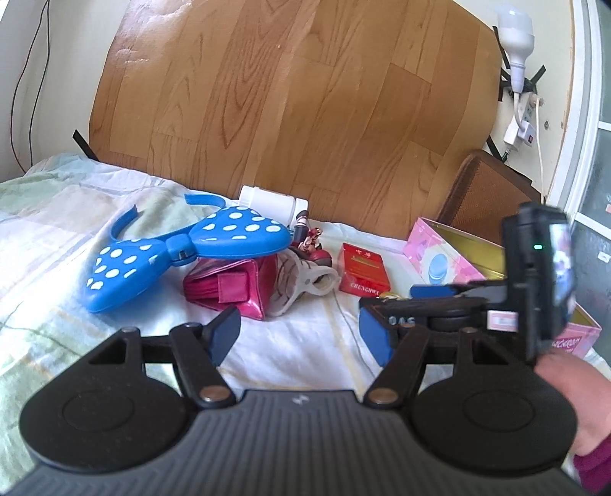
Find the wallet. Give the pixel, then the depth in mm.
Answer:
(233,289), 216 mm

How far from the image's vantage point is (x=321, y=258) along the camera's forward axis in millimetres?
321

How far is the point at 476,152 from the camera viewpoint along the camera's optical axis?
484 millimetres

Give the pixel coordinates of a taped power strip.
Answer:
(526, 111)

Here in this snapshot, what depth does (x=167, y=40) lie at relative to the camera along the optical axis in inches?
13.84

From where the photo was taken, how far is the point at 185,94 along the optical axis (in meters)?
0.398

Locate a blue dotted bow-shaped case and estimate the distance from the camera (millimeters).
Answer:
(183,255), 193 millimeters

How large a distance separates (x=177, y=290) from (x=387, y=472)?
0.672 ft

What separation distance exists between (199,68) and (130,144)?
180 mm

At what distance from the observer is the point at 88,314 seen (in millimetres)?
148

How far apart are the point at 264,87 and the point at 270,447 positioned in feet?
1.538

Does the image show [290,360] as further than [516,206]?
No

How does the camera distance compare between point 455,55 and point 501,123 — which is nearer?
point 455,55

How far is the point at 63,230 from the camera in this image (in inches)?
9.13

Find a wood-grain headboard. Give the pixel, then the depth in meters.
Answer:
(286,95), 0.414 meters

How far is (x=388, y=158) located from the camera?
485 mm

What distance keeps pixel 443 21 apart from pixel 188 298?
0.624 m

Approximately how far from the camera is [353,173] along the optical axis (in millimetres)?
493

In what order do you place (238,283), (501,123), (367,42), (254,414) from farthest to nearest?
(501,123) → (367,42) → (238,283) → (254,414)

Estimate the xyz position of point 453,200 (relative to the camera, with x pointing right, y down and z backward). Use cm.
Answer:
(32.1, -9.4, -52.2)

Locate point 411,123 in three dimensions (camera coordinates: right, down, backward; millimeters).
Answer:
(205, -220, -453)
